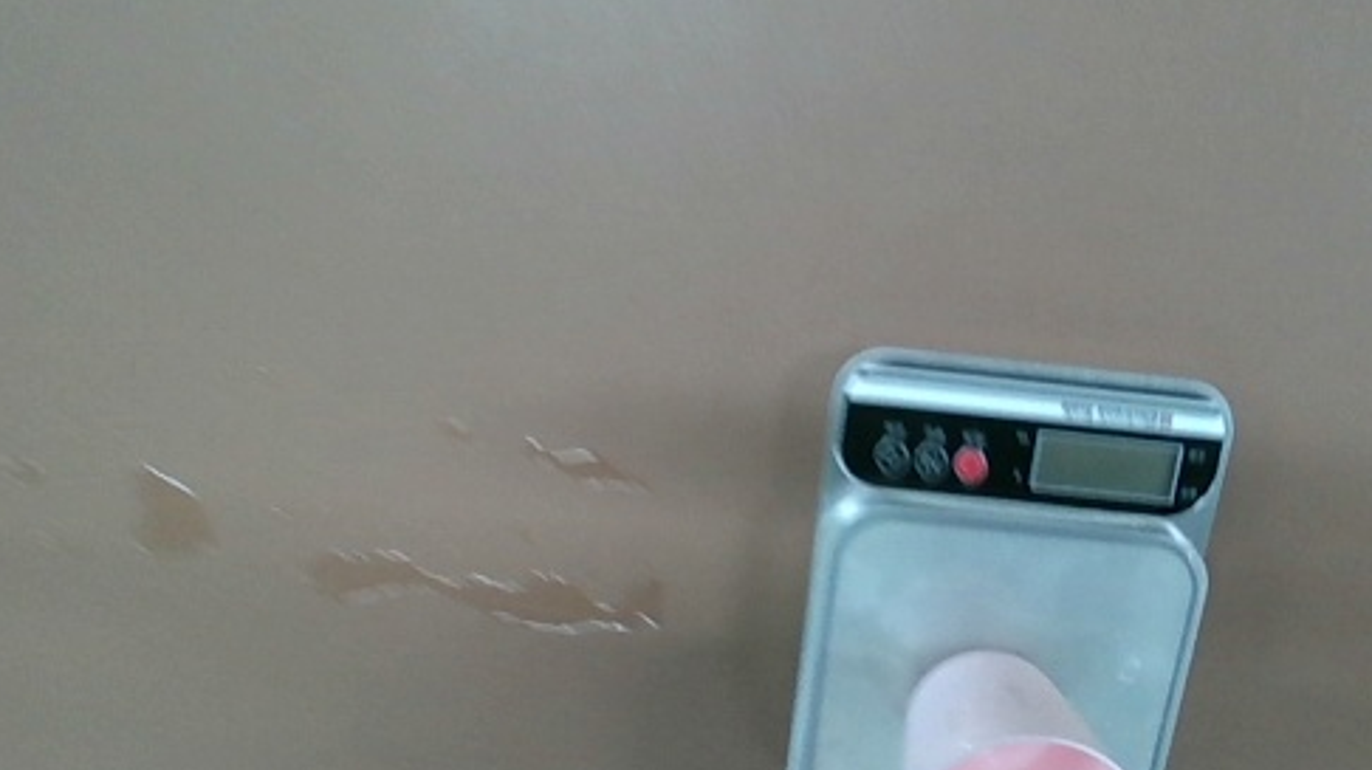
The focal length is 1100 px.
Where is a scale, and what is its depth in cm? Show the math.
Position in the image: (1009, 506)
Edges: (808, 592), (1195, 637)
Span in pixels = sqrt((1195 - 808)^2 + (637 - 592)^2) = 390 px
Actual span ≈ 14.4 cm
Distance = focal length * actual span / span in pixels = 1100 * 14.4 / 390 = 40.6 cm
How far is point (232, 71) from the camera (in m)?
0.374
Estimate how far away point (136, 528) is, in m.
0.426
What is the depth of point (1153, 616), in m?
0.402
